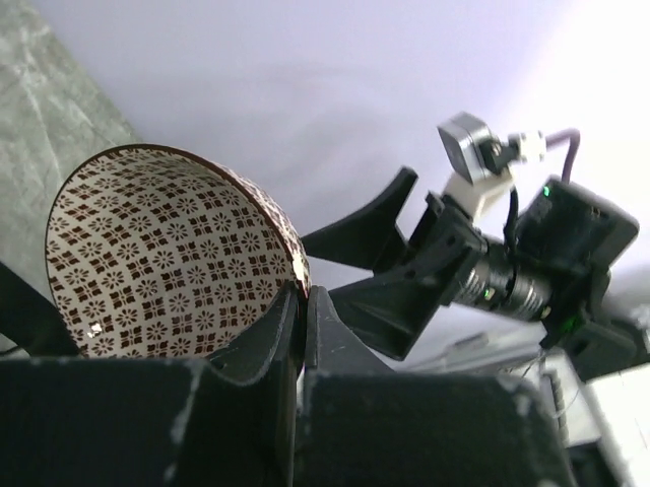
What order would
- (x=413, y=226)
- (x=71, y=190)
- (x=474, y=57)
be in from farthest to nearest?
(x=413, y=226) > (x=474, y=57) > (x=71, y=190)

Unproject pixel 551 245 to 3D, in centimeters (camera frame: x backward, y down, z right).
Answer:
(-29.7, -0.1, 17.2)

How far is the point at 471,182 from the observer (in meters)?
0.28

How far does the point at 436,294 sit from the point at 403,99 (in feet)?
1.04

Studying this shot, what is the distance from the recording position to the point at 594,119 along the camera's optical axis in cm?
50.5

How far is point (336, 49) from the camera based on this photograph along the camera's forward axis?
0.45m

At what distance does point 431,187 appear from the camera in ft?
1.87

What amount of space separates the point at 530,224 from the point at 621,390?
0.575 ft

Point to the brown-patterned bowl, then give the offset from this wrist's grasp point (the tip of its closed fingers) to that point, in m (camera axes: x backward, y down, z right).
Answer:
[164, 265], offset (-0.038, -0.009, -0.070)

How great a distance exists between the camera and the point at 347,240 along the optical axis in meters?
0.35

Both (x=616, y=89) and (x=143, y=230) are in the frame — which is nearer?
(x=143, y=230)

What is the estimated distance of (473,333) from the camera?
793mm

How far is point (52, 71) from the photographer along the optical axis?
1.316ft

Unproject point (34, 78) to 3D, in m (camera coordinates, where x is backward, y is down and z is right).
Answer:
(-0.378, -0.161, -0.278)

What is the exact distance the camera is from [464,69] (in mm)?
467

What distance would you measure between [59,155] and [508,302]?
1.382 feet

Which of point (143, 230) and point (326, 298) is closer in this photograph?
point (326, 298)

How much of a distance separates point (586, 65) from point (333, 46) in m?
0.30
